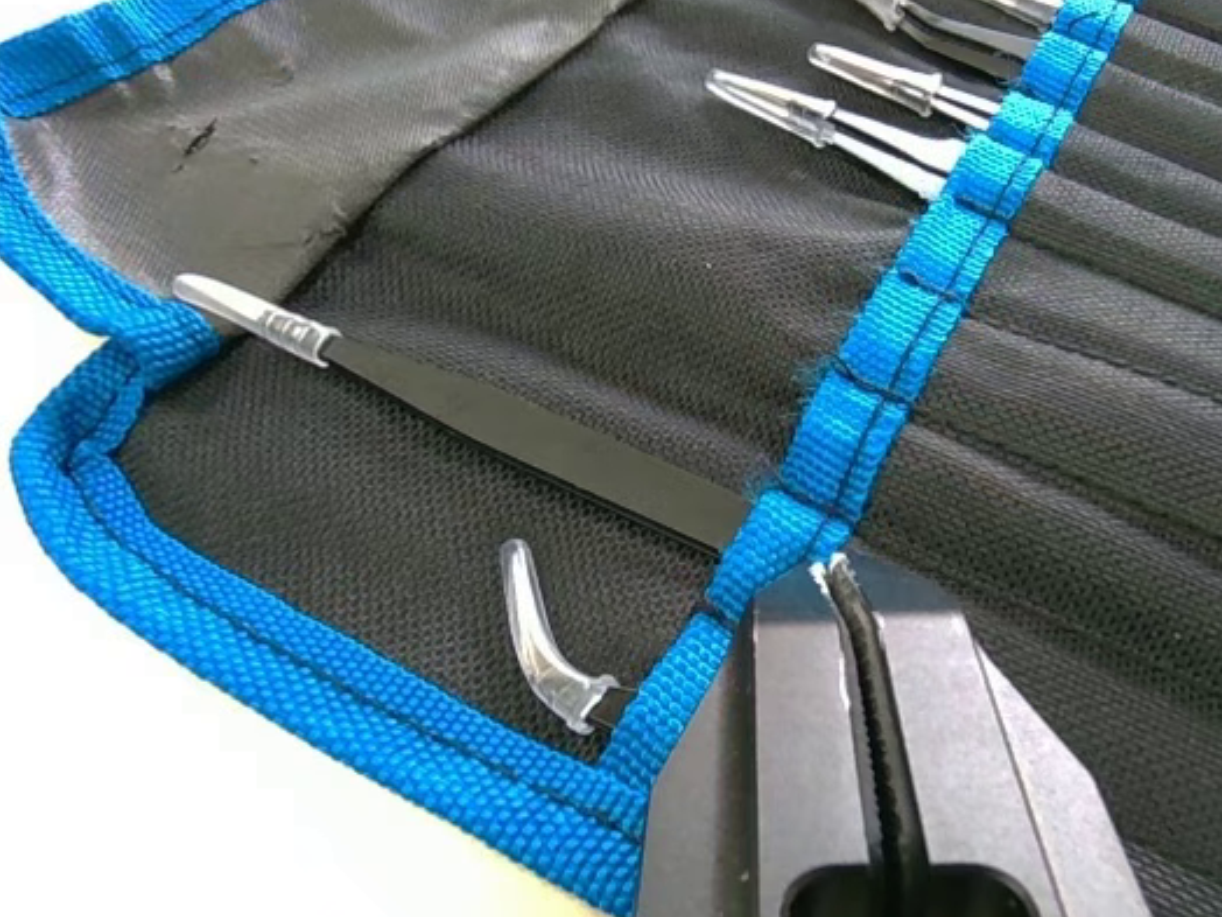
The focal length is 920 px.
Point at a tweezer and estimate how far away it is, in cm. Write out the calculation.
Position in the image: (651, 491)
Opposite edges: (176, 277), (738, 529)
Size in pixels = sqrt((738 - 176)**2 + (529 - 277)**2) = 616 px
Real size ~ 7.4 cm
Distance = focal length * real size / size in pixels = 920 * 7.4 / 616 = 11.1 cm
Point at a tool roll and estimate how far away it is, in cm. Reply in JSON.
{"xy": [1148, 388], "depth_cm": 11.9}
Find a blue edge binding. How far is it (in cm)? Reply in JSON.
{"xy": [558, 813], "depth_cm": 9.0}
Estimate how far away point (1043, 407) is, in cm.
11.6
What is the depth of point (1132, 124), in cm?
15.1
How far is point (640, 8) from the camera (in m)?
0.162
